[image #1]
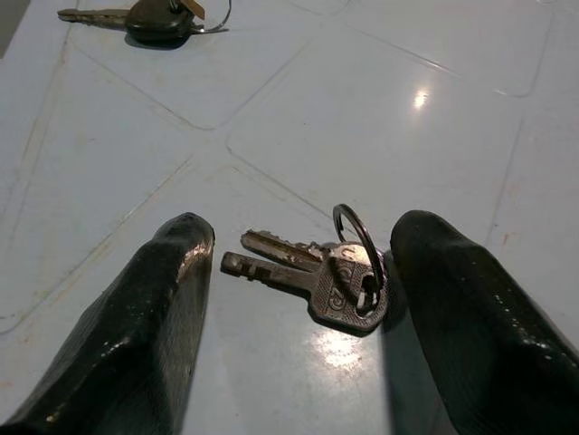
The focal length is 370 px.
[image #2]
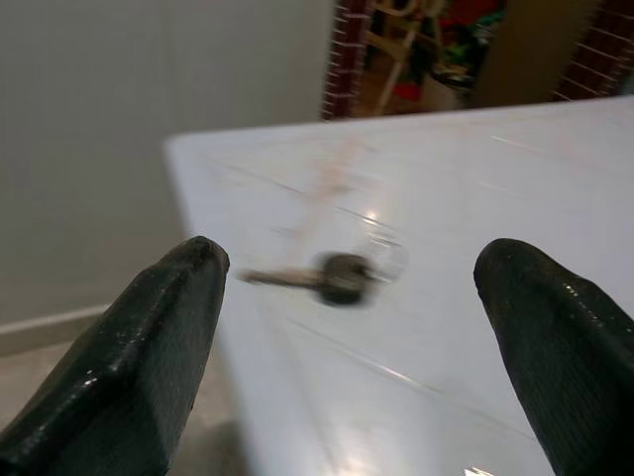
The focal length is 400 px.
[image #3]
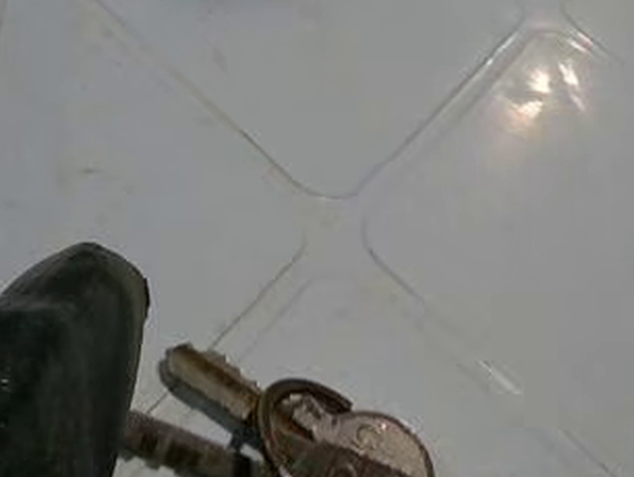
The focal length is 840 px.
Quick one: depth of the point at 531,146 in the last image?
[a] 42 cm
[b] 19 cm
b
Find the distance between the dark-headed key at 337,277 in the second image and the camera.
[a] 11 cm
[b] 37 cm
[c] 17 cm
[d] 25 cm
d
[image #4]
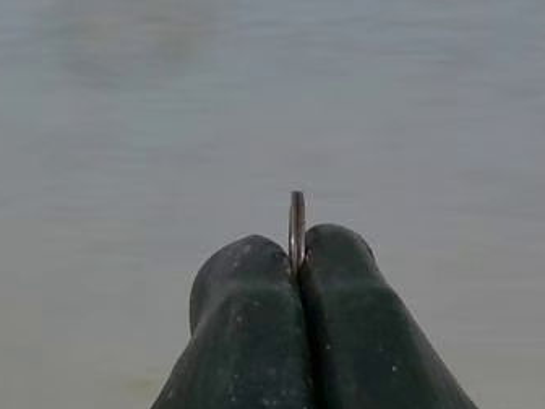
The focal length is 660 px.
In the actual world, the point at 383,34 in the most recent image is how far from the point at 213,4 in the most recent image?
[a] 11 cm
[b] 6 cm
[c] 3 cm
b
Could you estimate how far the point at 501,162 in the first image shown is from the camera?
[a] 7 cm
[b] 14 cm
b
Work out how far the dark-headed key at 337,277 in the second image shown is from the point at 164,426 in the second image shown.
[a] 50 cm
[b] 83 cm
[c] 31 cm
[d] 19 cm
d
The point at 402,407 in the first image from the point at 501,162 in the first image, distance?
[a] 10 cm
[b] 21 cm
a
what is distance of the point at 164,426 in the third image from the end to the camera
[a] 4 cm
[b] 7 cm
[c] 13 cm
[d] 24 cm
b
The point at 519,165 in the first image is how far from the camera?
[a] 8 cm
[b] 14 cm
b
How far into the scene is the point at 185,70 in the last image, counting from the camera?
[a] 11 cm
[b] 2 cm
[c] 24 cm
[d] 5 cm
c
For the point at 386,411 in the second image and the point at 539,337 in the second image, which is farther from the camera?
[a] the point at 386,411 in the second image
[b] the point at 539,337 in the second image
a
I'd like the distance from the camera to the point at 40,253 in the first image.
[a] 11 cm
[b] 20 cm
a
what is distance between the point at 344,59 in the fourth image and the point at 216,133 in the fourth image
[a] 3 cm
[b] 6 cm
b
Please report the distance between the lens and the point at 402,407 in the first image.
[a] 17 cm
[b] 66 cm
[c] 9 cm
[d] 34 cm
c
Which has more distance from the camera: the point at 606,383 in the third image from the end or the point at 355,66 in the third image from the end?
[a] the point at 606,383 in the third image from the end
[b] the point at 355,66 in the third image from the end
b
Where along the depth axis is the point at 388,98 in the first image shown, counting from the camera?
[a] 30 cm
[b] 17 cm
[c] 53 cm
b
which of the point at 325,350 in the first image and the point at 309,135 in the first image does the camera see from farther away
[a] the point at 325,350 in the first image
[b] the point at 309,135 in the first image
b
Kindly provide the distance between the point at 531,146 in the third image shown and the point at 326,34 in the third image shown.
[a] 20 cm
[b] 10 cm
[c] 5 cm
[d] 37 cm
c
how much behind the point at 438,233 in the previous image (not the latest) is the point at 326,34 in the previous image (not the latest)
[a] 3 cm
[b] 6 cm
a
